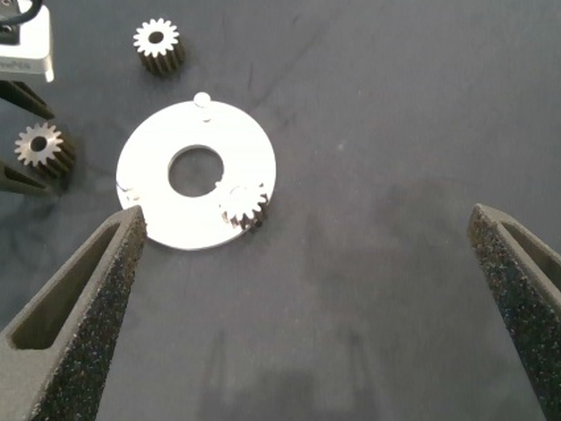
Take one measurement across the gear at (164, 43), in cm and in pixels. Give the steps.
True size ~ 3.8 cm
Edge pixels: (140, 56), (178, 37)
Size in pixels = sqrt((178 - 140)**2 + (56 - 37)**2) = 42 px
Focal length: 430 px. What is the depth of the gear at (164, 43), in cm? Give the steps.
Depth = focal length * true size / size in pixels = 430 * 3.8 / 42 = 38.9 cm
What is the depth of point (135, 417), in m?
0.322
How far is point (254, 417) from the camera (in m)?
0.319
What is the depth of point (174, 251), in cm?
35.7
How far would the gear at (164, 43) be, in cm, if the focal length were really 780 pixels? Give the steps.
Depth = focal length * true size / size in pixels = 780 * 3.8 / 42 = 70.6 cm
